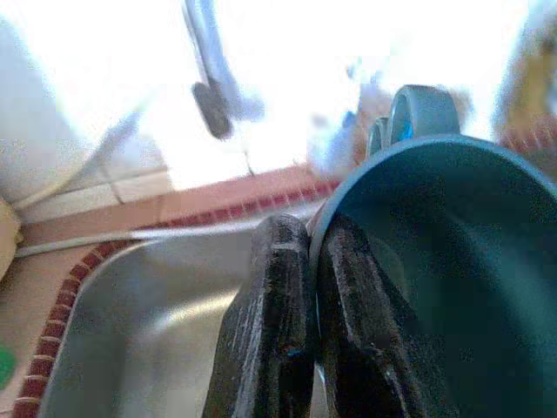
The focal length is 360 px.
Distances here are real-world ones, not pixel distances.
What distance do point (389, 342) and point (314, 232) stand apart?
0.098 ft

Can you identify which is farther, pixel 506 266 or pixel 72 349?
pixel 72 349

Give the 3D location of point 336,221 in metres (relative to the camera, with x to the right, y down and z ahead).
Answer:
(0.012, 0.003, 0.077)

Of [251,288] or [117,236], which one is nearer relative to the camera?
[251,288]

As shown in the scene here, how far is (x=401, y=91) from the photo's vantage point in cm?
9.7

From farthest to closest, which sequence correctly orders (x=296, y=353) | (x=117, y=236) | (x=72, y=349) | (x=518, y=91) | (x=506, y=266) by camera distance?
1. (x=518, y=91)
2. (x=117, y=236)
3. (x=72, y=349)
4. (x=506, y=266)
5. (x=296, y=353)

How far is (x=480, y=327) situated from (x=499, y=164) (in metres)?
0.06

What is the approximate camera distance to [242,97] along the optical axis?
43.2 centimetres

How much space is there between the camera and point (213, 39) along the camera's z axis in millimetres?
385

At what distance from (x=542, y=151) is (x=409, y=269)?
0.48m

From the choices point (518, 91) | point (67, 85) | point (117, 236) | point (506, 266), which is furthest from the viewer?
point (518, 91)

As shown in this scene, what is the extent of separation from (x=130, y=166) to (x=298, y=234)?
1.409 ft

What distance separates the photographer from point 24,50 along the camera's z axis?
351mm

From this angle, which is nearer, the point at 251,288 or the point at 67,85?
the point at 251,288

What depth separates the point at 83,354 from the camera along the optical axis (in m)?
0.35

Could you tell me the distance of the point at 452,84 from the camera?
1.378 feet

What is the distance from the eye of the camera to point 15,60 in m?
0.35

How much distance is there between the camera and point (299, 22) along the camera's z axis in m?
0.40

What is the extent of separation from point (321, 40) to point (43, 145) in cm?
34.8

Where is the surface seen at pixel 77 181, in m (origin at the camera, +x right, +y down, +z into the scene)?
(-0.260, -0.033, 0.443)

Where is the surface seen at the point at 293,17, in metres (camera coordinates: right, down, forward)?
(0.013, -0.213, 0.391)

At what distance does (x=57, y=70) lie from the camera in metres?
0.37

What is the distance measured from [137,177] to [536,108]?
57.3 cm
